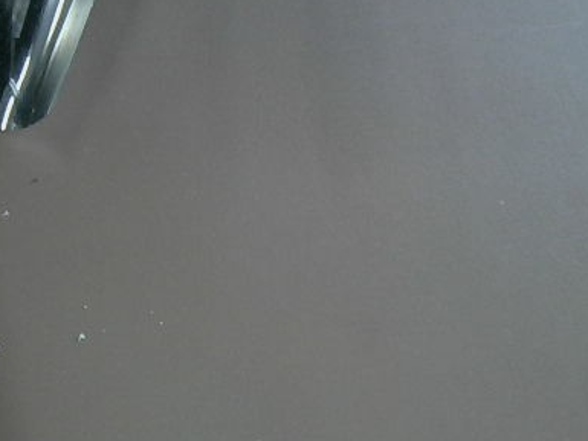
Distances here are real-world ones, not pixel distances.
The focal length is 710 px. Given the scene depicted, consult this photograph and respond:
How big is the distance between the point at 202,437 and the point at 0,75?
0.638 ft

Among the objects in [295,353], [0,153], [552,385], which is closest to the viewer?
[0,153]

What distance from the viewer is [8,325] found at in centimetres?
33.0

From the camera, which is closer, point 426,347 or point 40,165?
point 40,165

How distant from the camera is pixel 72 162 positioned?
0.33 m

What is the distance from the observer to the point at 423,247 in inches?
14.21

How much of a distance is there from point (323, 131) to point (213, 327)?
11.0 centimetres

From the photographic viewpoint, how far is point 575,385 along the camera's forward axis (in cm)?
37.9

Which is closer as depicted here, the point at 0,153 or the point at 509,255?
the point at 0,153

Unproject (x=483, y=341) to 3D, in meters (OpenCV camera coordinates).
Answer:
(0.099, 0.063, 0.369)

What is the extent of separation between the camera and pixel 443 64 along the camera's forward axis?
358 millimetres

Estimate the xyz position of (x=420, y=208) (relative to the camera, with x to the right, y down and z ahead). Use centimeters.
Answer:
(6.4, -0.6, 36.0)

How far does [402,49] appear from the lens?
0.35 metres

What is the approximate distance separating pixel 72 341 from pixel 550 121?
0.26 meters

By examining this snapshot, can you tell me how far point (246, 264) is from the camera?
13.64 inches

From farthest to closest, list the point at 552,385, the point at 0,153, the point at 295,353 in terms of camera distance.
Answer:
the point at 552,385
the point at 295,353
the point at 0,153

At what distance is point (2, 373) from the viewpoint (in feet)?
1.08

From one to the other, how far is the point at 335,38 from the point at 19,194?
167 millimetres

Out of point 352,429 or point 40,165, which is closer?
point 40,165

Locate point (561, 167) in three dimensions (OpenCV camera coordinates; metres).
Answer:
(0.138, -0.027, 0.371)

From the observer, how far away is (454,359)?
36.7 centimetres

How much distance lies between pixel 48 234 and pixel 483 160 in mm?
218

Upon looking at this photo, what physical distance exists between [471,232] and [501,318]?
49mm
